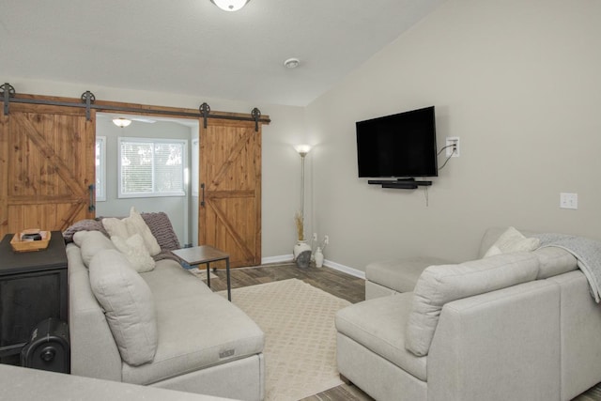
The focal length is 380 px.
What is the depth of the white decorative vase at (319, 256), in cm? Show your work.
Endpoints: (318, 246), (319, 268)
Real size ≈ 31.0 cm
Size in pixels = √((319 - 318)² + (268 - 246)²) = 22 px
Distance from the camera = focal length · real size / size in pixels = 380 · 31.0 / 22 = 535.5 cm
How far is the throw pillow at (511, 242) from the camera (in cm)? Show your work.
Endpoints: (486, 250), (540, 242)
Real size ≈ 37.7 cm
Size in pixels = √((540 - 486)² + (250 - 242)²) = 55 px
Distance from the camera = focal length · real size / size in pixels = 380 · 37.7 / 55 = 260.5 cm
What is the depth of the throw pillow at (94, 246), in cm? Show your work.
Endpoints: (73, 235), (116, 249)
Real size ≈ 31.5 cm
Size in pixels = √((116 - 73)² + (249 - 235)²) = 45 px
Distance from the camera = focal length · real size / size in pixels = 380 · 31.5 / 45 = 266.0 cm
